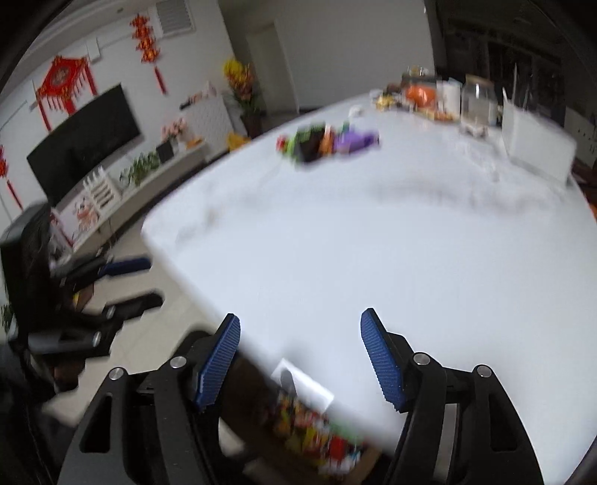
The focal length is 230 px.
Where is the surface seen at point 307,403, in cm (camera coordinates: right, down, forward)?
(0.5, 9.4, 12.7)

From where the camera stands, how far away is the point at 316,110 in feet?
10.851

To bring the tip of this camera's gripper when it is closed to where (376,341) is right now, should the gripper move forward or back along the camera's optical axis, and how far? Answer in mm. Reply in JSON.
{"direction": "back", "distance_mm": 37}

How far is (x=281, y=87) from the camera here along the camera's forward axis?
3286 mm

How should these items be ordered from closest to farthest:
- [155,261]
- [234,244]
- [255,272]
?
[255,272]
[234,244]
[155,261]

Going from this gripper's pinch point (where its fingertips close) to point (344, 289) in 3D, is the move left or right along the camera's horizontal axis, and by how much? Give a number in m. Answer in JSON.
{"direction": "right", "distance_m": 0.034}

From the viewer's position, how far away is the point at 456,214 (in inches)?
8.27

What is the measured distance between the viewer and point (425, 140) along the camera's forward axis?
0.356 meters

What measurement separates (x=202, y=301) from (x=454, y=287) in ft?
0.744

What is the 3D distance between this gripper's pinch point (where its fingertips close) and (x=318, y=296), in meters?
0.056

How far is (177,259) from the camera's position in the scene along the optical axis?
25.5 cm

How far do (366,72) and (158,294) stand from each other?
11.766 ft

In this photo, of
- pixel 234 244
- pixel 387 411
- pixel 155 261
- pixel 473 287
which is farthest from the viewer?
pixel 155 261

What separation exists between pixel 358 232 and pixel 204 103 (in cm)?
287.0

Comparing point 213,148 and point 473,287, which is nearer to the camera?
point 473,287

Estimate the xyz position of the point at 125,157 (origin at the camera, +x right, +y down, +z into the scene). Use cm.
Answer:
(-181.9, -105.0, 168.4)

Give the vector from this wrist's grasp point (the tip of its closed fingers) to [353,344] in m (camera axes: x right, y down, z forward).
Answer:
(0.036, 0.024, 0.020)

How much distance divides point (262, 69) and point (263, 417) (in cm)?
473.7

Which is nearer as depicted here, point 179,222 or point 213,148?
point 179,222

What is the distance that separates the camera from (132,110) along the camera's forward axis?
4.965 feet

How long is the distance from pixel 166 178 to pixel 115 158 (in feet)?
2.223

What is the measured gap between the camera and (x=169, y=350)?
3.234 ft

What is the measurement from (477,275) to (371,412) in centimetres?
14.4

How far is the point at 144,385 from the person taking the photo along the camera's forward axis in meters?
0.062

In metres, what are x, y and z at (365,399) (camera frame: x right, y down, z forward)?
(0.041, 0.089, 0.121)

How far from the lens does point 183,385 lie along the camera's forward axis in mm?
62

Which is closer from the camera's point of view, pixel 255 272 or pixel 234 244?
pixel 255 272
